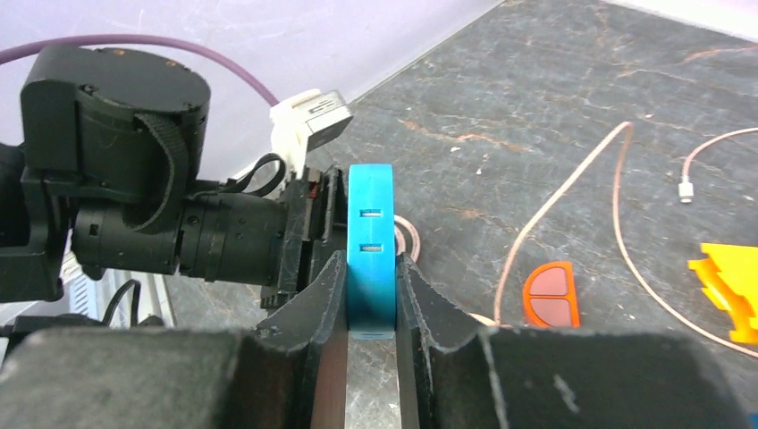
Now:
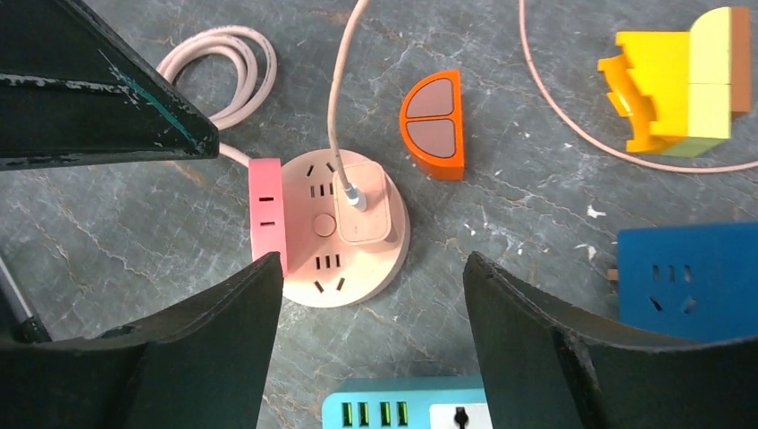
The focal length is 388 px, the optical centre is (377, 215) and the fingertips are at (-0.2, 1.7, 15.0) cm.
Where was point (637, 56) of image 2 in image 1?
[723, 263]
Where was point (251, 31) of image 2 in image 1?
[401, 219]
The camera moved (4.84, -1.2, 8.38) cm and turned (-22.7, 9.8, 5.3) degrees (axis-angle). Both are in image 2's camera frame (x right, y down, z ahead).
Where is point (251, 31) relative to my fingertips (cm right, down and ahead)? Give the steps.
In image 1: (401, 219)
Lens distortion: small
Corrected for the turn = (401, 219) rotated by (22.7, -9.8, -5.3) degrees = (326, 58)
Shift in x = 326 − 251 = 75 px
Pixels from centre = 326 − 377 = -51 px
Depth = (focal length × move right − pixels from centre × move ahead) / shift = (388 × 4.84 − (-51) × 8.38) / 75 = (1877.92 − (-427.38)) / 75 = 2305.3 / 75 = 30.7 cm
Right of the camera ≈ -10.1 cm
Down from the camera ≈ -14.8 cm
From the fingertips = (right, down, depth) − fingertips = (-10.1, -14.8, 30.7) − (-0.2, 1.7, 15.0) = (-9.9, -16.5, 15.7) cm
If I closed now, would that point be between the fingertips? no
